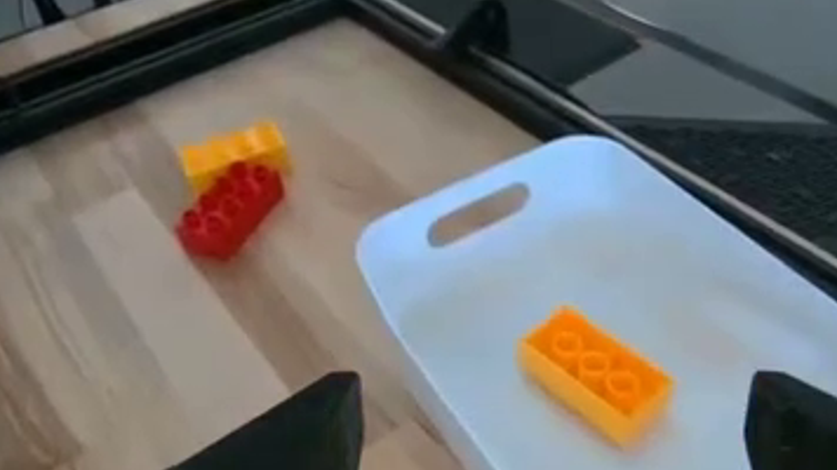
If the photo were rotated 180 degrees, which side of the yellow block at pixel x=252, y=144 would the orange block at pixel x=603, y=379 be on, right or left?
Left.

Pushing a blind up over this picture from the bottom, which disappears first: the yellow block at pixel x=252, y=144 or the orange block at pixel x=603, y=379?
The orange block.

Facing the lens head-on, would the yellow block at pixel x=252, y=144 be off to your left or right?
Right.

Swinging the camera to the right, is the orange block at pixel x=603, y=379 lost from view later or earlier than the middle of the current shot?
Later.

